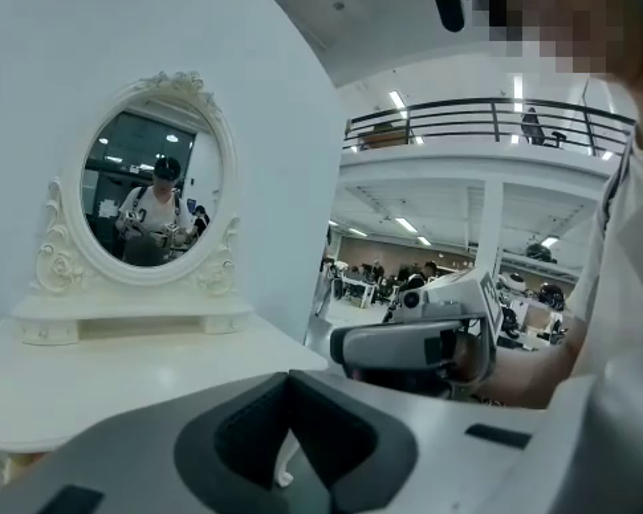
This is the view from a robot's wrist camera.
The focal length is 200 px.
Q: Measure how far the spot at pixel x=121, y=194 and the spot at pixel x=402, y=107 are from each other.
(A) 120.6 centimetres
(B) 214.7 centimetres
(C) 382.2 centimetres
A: (C) 382.2 centimetres
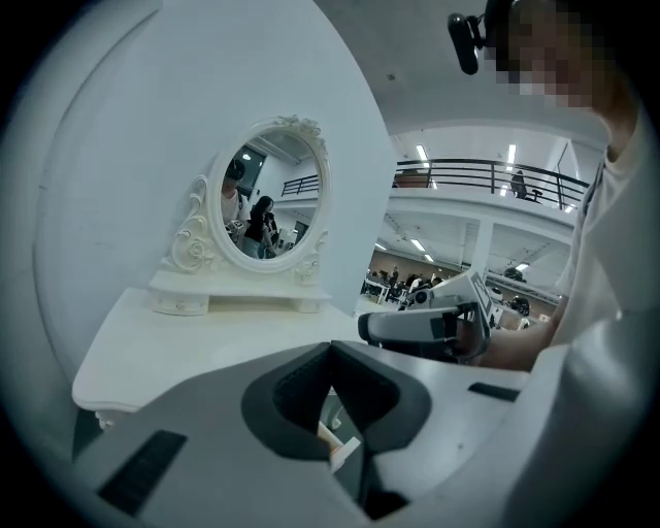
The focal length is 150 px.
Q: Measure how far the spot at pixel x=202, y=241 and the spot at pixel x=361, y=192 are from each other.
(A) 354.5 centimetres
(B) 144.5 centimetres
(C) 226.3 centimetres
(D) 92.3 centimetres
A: (D) 92.3 centimetres
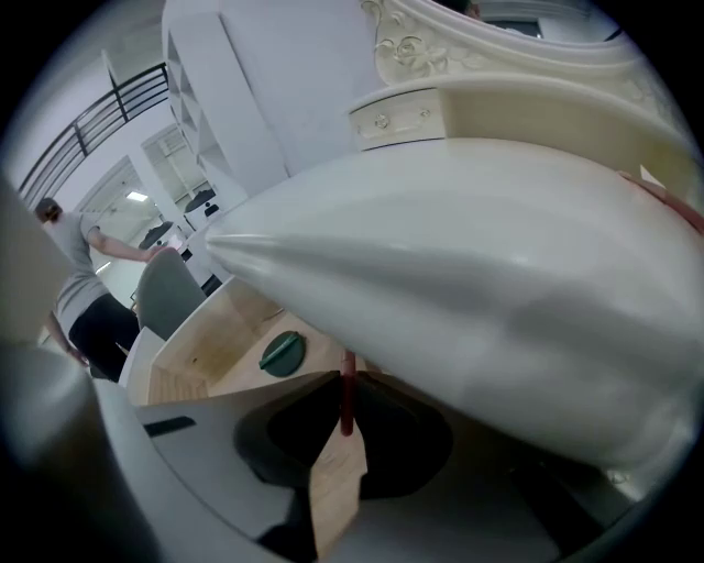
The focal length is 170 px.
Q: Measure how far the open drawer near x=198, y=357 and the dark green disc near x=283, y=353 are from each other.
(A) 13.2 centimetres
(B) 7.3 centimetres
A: (A) 13.2 centimetres
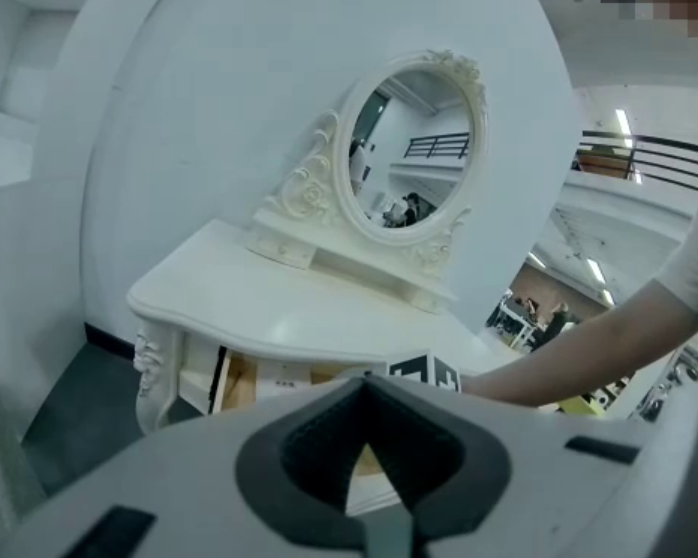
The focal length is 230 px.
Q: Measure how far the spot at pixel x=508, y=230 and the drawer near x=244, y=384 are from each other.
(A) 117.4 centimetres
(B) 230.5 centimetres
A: (A) 117.4 centimetres
